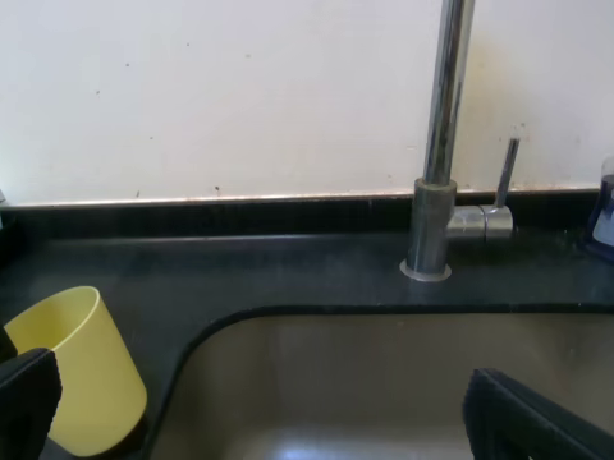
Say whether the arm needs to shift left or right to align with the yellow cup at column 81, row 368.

left

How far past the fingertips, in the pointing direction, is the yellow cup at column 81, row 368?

0.093 meters

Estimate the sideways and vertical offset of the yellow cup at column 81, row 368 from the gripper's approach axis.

0.100 meters to the left, 0.095 meters down

